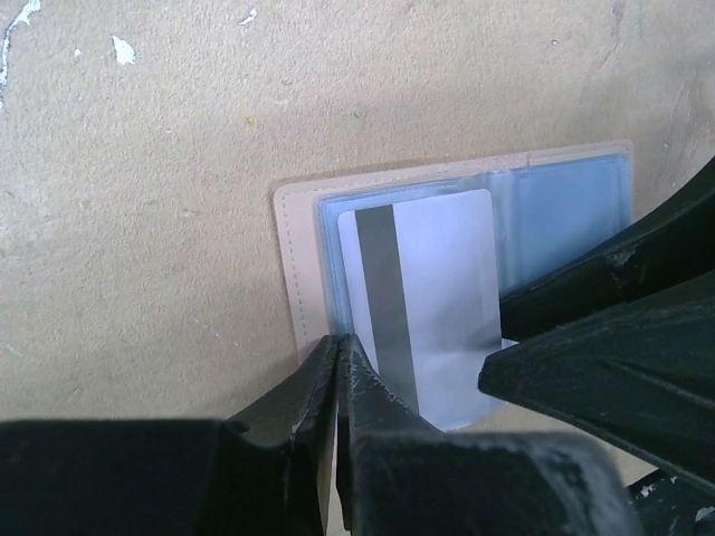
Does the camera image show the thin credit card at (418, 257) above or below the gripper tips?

The thin credit card at (418, 257) appears above the gripper tips in the camera image.

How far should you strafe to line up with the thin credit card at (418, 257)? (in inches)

1.1 inches right, approximately.

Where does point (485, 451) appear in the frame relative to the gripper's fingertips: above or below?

In the frame, point (485, 451) is below the gripper's fingertips.

